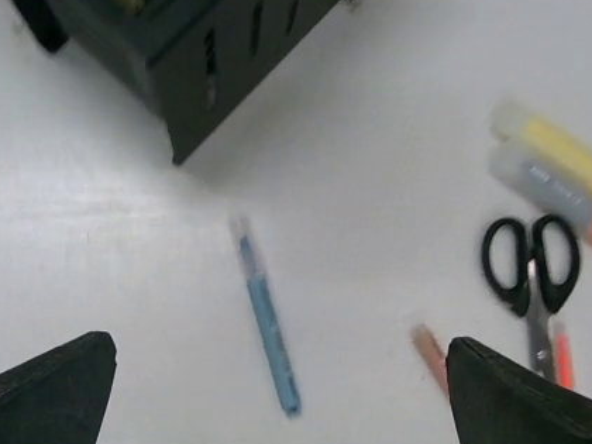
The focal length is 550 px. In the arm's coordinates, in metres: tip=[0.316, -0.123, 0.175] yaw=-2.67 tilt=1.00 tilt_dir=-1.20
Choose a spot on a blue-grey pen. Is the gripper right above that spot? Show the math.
Blue-grey pen: pixel (268, 316)
Where the gripper would land: (242, 343)
Gap right in the picture ≈ 0.014 m
Gap up in the picture ≈ 0.015 m
Picture right, in the arm's axes = (cos(yaw), sin(yaw)) = (cos(-2.67), sin(-2.67)) = (-0.891, -0.454)
Picture up, in the arm's axes = (-sin(yaw), cos(yaw)) = (0.454, -0.891)
Move = gap right × picture right + gap up × picture up = 0.014 × (-0.891, -0.454) + 0.015 × (0.454, -0.891) = (-0.006, -0.020) m
Target = tip + move = (0.316, -0.123) + (-0.006, -0.020) = (0.310, -0.143) m
Distance to move = √((-0.006)² + (-0.020)²) = 0.021 m
Lined up (within 0.02 m)? 0.021 ≥ 0.02, so no
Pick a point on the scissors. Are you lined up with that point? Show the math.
Scissors: pixel (530, 262)
Where the gripper would land: (242, 343)
Gap right in the picture ≈ 0.176 m
Gap up in the picture ≈ 0.050 m
Picture right, in the arm's axes = (cos(yaw), sin(yaw)) = (cos(-2.67), sin(-2.67)) = (-0.891, -0.454)
Picture up, in the arm's axes = (-sin(yaw), cos(yaw)) = (0.454, -0.891)
Move = gap right × picture right + gap up × picture up = 0.176 × (-0.891, -0.454) + 0.050 × (0.454, -0.891) = (-0.134, -0.124) m
Target = tip + move = (0.316, -0.123) + (-0.134, -0.124) = (0.182, -0.247) m
Distance to move = √((-0.134)² + (-0.124)²) = 0.183 m
Lined up (within 0.02 m)? 0.183 ≥ 0.02, so no
